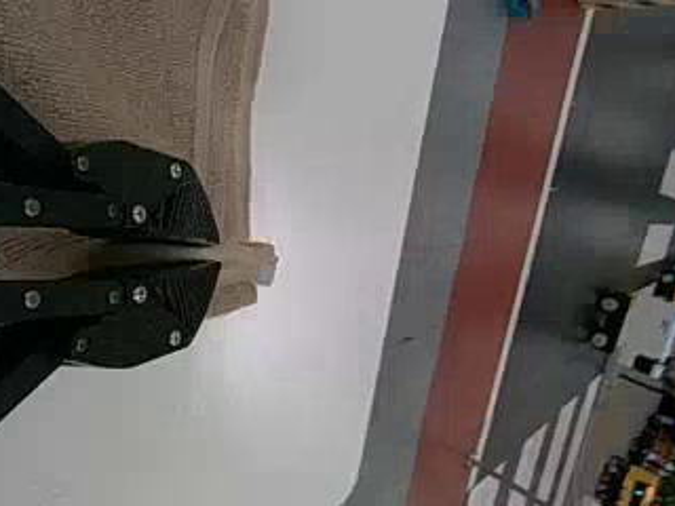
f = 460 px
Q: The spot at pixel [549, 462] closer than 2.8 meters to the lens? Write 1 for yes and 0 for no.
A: 0
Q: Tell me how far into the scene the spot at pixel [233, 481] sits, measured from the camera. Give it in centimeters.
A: 32.7 centimeters
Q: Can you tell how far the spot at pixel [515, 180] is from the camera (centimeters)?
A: 233.5 centimeters
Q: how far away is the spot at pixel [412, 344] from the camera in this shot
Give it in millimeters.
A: 2010 millimeters
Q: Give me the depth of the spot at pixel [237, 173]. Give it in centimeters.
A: 26.4 centimeters
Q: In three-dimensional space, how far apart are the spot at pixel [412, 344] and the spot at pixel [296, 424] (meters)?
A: 1.713 meters
